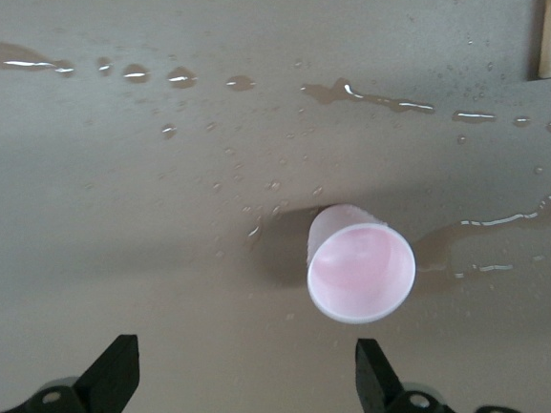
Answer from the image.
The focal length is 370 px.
How far is the surface at (512, 232) from me, looking through this camera in centimeters? Roughly is fine.
About 34 cm.
How far is the surface at (337, 405) from me, looking through this camera in centimeters? Roughly is fine.
About 40 cm.
How far is the surface at (405, 216) from me, looking through this camera in centimeters? Roughly is fine.
About 34 cm.
How far is the surface at (32, 25) from me, looking through this camera in centimeters? Roughly is fine.
About 29 cm.
How far is the surface at (164, 251) from me, looking through this camera in centimeters? Roughly is fine.
About 34 cm.
How far is the surface at (467, 311) from me, looking through this camera in centimeters? Roughly is fine.
About 37 cm.
I want to know how far the surface at (175, 313) is from the camera. Answer in centimeters. Roughly is fine.
About 36 cm.
Estimate the distance that separates the surface at (175, 313) and the surface at (164, 251). Answer in centimeters. Roughly is fine.
About 7 cm.
